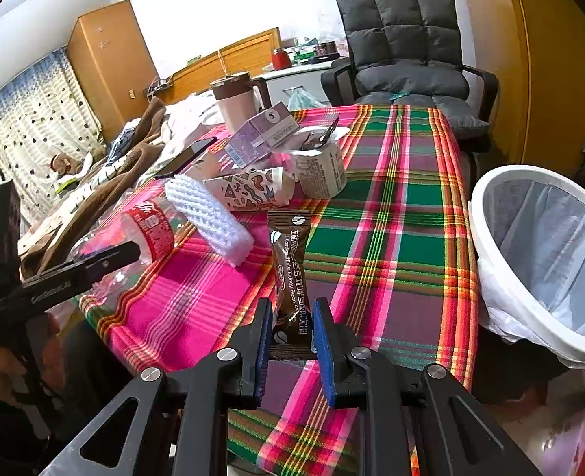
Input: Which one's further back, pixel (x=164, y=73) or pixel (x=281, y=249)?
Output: pixel (x=164, y=73)
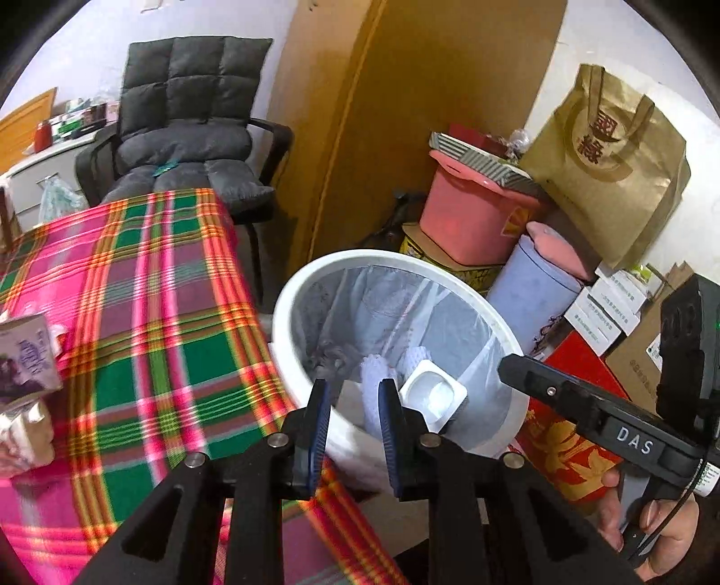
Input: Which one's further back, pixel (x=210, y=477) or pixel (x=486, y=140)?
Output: pixel (x=486, y=140)
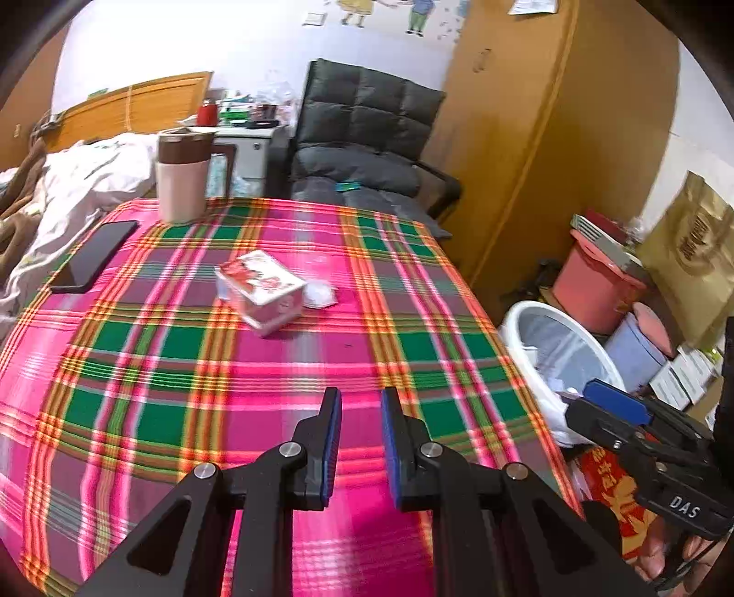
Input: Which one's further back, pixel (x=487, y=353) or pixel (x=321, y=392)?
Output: pixel (x=487, y=353)
